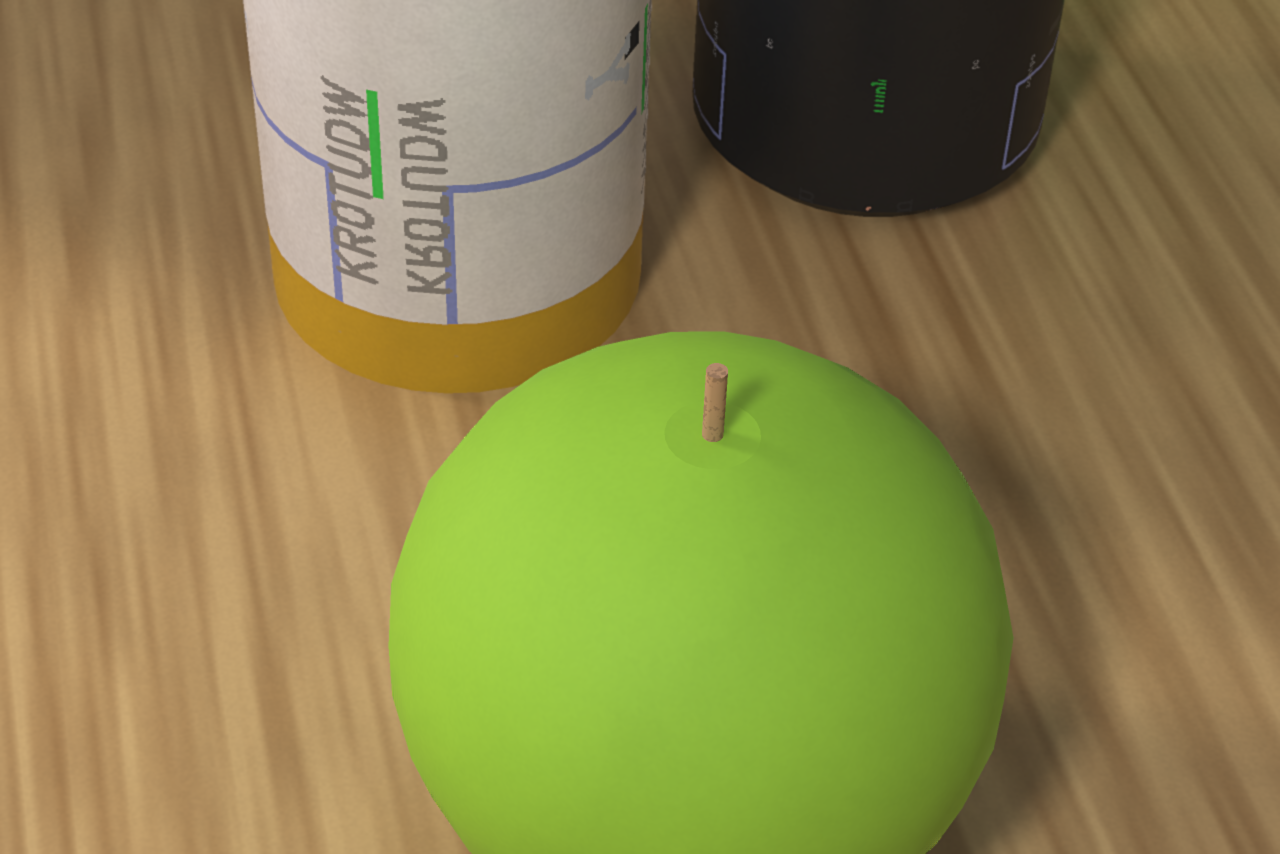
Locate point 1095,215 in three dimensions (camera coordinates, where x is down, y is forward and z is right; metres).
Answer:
(-0.037, 0.423, 0.079)

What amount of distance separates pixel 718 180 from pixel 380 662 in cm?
12.2

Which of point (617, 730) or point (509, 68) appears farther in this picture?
point (509, 68)

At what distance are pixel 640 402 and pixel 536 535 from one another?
0.070ft

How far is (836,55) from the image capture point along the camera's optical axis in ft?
1.285

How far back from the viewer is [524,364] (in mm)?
386

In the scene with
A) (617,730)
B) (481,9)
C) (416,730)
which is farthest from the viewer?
(481,9)

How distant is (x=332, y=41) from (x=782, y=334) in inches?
3.76

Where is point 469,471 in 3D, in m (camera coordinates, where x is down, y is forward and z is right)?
(0.005, 0.290, -0.020)

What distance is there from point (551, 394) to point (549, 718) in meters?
0.042

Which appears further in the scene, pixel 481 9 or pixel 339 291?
pixel 339 291

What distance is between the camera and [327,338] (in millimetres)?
388

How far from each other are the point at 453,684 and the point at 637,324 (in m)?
0.130

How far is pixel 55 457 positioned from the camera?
0.375 metres

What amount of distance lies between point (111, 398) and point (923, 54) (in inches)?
5.52

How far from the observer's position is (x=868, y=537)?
0.277m

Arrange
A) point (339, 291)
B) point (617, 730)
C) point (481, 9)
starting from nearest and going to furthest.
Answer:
1. point (617, 730)
2. point (481, 9)
3. point (339, 291)

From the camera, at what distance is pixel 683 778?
27.0 cm

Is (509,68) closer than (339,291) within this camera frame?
Yes

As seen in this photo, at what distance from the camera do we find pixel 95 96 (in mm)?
439

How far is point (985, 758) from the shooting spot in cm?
29.7

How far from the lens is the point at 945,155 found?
15.99 inches

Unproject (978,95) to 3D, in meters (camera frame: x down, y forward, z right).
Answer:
(-0.054, 0.399, 0.056)
